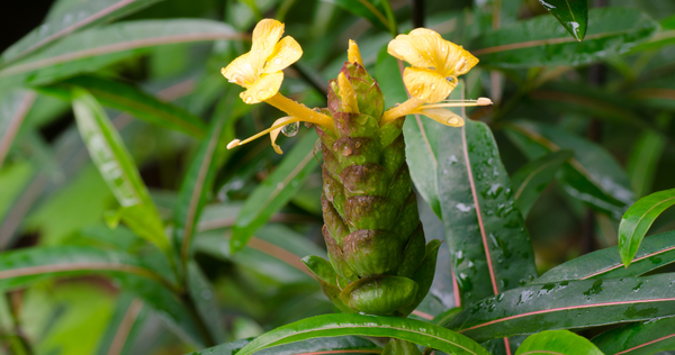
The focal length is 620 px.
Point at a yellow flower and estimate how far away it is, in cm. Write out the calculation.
Position in the image: (270, 79)
Endpoints: (255, 25), (281, 152)
Size in pixels = sqrt((281 - 255)**2 + (152 - 25)**2) = 130 px
Physical size ~ 2.9 cm
Distance from the camera = focal length * physical size / size in pixels = 620 * 2.9 / 130 = 13.8 cm
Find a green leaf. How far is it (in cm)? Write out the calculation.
Position in the image: (482, 215)
Endpoints: (461, 127), (497, 291)
Size in pixels = sqrt((497 - 461)**2 + (291 - 127)**2) = 168 px
Physical size ~ 5.0 cm
Distance from the camera = focal length * physical size / size in pixels = 620 * 5.0 / 168 = 18.5 cm
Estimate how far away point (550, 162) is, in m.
0.22
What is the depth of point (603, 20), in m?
0.22
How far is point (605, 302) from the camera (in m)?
0.15
